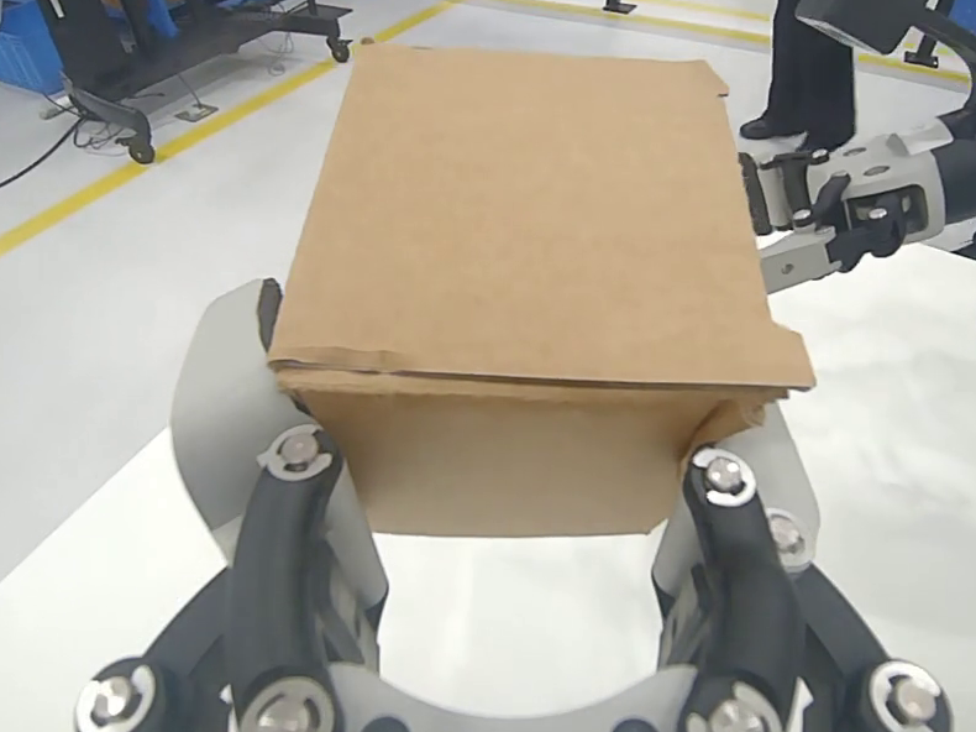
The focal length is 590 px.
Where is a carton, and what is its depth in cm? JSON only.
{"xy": [528, 225], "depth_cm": 10.1}
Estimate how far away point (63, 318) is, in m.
1.335
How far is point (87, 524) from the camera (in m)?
0.355
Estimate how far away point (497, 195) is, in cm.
10.4
